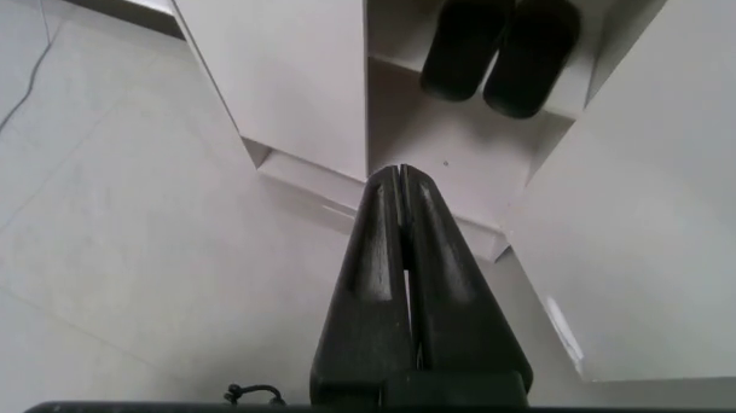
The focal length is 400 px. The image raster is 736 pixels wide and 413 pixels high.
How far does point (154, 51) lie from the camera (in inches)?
40.88

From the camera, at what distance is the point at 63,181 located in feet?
2.995

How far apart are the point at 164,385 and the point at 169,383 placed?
1.0 centimetres

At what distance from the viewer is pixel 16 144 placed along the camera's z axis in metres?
0.970

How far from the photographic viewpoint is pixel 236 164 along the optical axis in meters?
0.897

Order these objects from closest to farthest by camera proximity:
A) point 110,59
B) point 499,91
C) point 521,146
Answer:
point 499,91, point 521,146, point 110,59

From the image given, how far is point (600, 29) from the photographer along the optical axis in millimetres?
519

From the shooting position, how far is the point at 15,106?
3.362ft

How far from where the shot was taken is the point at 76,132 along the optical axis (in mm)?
972

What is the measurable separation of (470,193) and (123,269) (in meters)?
0.726

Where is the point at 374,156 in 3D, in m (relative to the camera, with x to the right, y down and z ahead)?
(0.011, -0.098, 0.762)

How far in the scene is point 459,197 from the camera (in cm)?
72.0

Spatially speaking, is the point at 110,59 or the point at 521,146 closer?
the point at 521,146

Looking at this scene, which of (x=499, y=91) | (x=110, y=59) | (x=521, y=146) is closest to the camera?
(x=499, y=91)

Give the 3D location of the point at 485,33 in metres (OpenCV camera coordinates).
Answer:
(0.157, -0.233, 0.520)

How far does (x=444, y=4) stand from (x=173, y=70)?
771mm

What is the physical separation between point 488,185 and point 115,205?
2.641 ft

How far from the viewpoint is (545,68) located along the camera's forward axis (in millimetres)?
486

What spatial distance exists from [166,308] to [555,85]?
0.797 m

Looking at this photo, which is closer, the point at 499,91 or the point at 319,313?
the point at 499,91

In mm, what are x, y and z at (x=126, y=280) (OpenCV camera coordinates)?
(-503, 154, 817)

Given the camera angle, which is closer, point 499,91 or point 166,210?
point 499,91

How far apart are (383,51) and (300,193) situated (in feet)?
1.282
